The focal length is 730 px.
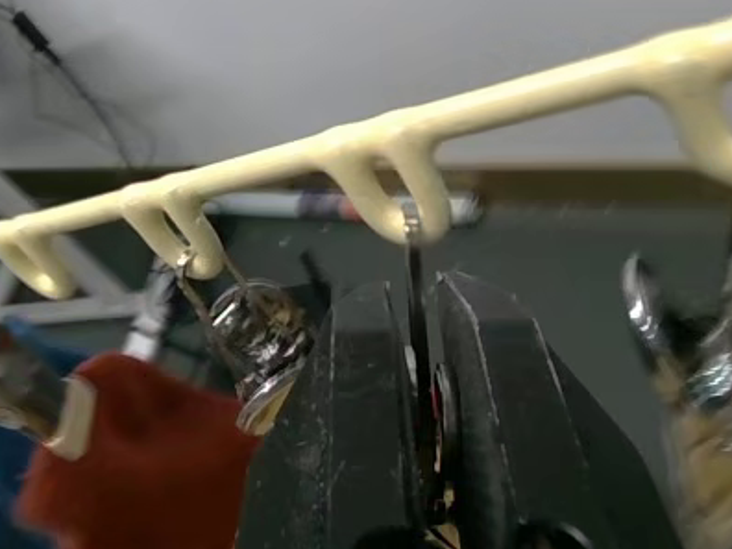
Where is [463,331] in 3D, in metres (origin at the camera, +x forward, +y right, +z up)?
(0.083, 0.011, -0.006)

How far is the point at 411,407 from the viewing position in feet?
0.231

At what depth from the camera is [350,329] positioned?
8.1cm

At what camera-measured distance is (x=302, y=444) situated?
68 mm

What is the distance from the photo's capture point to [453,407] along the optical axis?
0.077m

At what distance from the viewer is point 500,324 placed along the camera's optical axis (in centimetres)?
8.2

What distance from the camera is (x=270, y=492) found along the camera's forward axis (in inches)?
2.60

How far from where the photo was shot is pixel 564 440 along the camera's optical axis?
6.7cm

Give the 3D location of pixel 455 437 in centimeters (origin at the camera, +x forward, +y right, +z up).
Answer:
(7.5, 0.9, -1.7)

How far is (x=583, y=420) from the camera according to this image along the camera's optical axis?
0.070 meters

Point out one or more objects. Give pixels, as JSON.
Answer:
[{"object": "metal clip", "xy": [414, 250]}]
